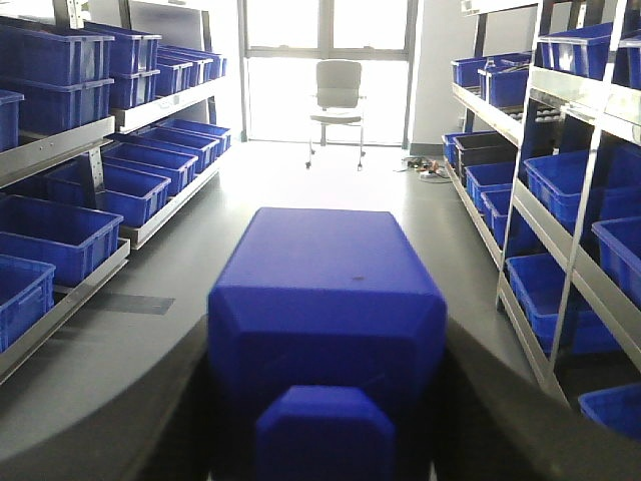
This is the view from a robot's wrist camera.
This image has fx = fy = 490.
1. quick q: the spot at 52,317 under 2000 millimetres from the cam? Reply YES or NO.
YES
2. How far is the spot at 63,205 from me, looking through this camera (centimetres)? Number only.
205.3
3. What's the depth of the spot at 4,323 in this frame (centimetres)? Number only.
140.2
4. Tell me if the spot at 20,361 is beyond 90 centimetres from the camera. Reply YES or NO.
YES
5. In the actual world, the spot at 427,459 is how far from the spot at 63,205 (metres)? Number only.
2.239
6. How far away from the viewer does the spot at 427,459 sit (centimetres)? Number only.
9.3
